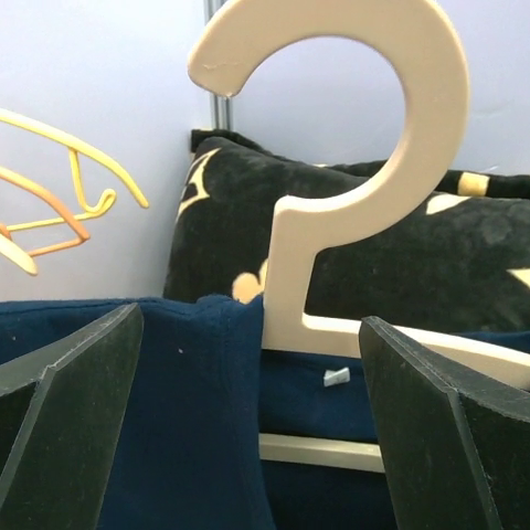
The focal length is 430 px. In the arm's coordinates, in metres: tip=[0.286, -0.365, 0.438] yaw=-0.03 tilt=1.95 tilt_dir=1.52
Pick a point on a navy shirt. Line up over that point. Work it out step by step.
Navy shirt: at (190, 472)
Going straight down, the gripper lands at: (254, 409)
Gap right in the picture ≈ -0.029 m
Gap up in the picture ≈ 0.001 m
Picture right, in the arm's axes = (cos(yaw), sin(yaw)) = (cos(-0.03), sin(-0.03)) = (1.000, -0.030)
Picture up, in the arm's axes = (-sin(yaw), cos(yaw)) = (0.030, 1.000)
Move = gap right * picture right + gap up * picture up = -0.029 * (1.000, -0.030) + 0.001 * (0.030, 1.000) = (-0.029, 0.002) m
Goal = tip + move = (0.286, -0.365) + (-0.029, 0.002) = (0.257, -0.363) m
Distance to move = sqrt((-0.029)^2 + 0.002^2) = 0.029 m
Lined up before the move (within 0.02 m)? 0.029 >= 0.02, so no
